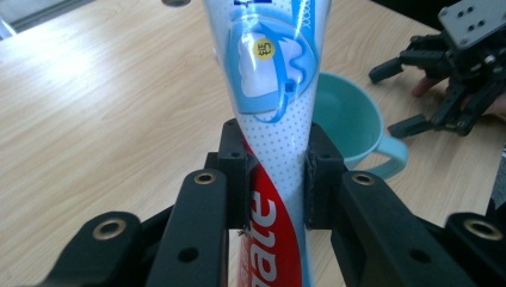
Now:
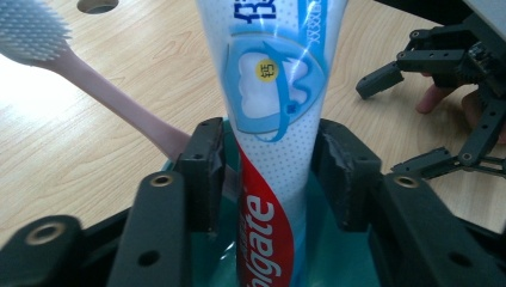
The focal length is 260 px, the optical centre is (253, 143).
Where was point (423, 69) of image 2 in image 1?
[417, 64]
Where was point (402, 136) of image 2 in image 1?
[398, 111]
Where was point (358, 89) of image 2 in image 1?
[370, 75]
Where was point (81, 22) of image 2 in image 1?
[166, 12]
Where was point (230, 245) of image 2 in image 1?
hidden
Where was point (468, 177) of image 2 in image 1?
[441, 141]
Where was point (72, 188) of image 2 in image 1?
[176, 122]
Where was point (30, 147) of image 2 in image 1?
[146, 95]
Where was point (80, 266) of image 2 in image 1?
on the gripper
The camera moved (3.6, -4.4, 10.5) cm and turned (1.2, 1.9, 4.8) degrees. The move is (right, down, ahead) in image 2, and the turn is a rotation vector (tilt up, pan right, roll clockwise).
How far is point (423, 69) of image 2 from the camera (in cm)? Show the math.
Match in image 1: (417, 64)
Lens distortion: small
Without the rotation = (417, 64) rotated by (-1.2, -1.9, -4.8) degrees = (397, 59)
Disparity in x = 397 - 423 = -26 px
Pixels from centre = 397 - 253 = 144 px
Depth = (focal length * move right - pixels from centre * move ahead) / disparity = (260 * 3.6 - 144 * 10.5) / (-26) = (936 - 1512) / (-26) = -576 / (-26) = 22.2 cm
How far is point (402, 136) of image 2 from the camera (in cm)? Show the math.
Match in image 1: (398, 111)
Lens distortion: small
Without the rotation = (398, 111) rotated by (-1.2, -1.9, -4.8) degrees = (384, 106)
Disparity in y = 106 - 136 = -30 px
Pixels from centre = 106 - 143 = -37 px
Depth = (focal length * move down - pixels from centre * move ahead) / disparity = (260 * (-4.4) - (-37) * 10.5) / (-30) = (-1144 - (-388.5)) / (-30) = -755.5 / (-30) = 25.2 cm
